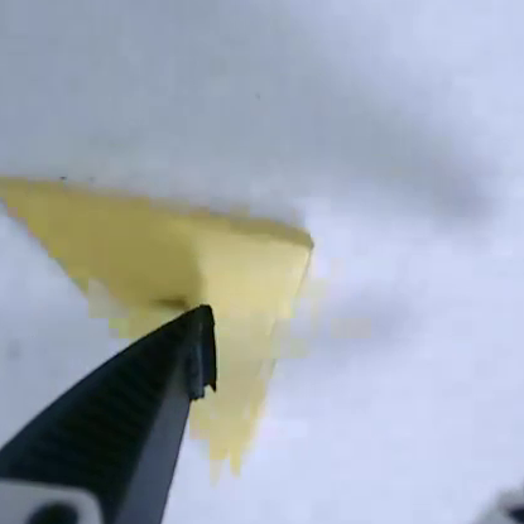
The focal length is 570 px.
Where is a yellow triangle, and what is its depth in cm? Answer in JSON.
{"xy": [155, 250], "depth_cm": 13.9}
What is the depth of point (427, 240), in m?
0.142
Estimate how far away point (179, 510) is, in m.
0.174
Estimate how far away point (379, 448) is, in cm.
17.1
